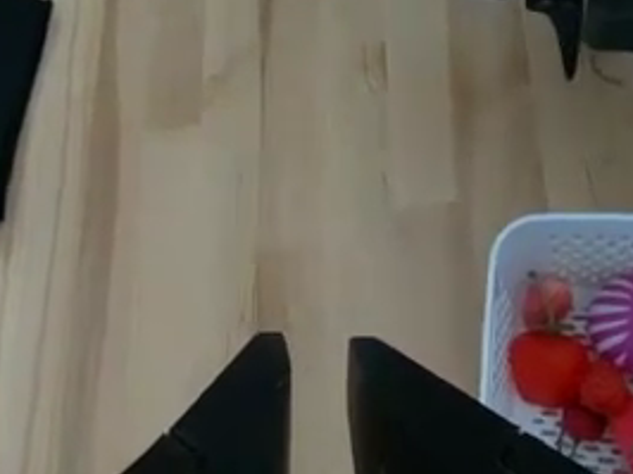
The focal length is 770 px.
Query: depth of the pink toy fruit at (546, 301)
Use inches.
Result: 17.1 in
